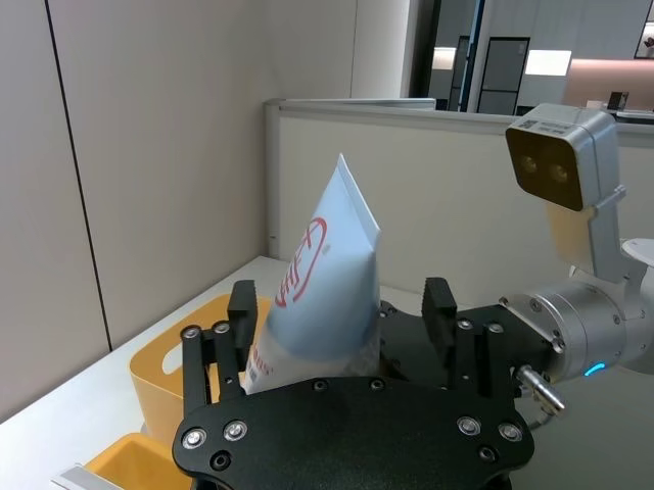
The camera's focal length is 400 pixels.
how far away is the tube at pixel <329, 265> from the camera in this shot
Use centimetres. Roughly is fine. roughly 15 centimetres
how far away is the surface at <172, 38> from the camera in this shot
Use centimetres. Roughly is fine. roughly 60 centimetres
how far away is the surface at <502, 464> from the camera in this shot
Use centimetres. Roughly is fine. roughly 11 centimetres
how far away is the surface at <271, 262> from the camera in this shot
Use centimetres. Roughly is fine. roughly 101 centimetres
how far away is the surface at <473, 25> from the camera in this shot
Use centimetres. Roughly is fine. roughly 313 centimetres
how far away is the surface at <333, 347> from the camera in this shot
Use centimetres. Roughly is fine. roughly 16 centimetres
